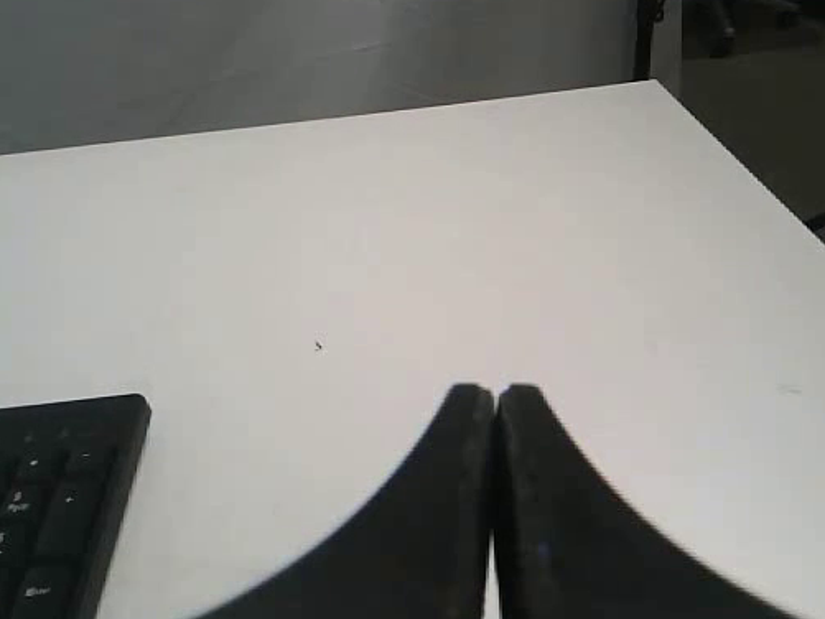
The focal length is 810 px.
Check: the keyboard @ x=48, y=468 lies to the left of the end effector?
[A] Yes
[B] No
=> [A]
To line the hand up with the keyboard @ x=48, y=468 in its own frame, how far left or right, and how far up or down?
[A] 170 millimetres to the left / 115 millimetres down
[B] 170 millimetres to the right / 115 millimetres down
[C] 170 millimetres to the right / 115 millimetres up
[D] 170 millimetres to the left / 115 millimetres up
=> [A]
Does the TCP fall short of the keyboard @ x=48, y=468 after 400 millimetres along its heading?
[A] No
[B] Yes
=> [A]
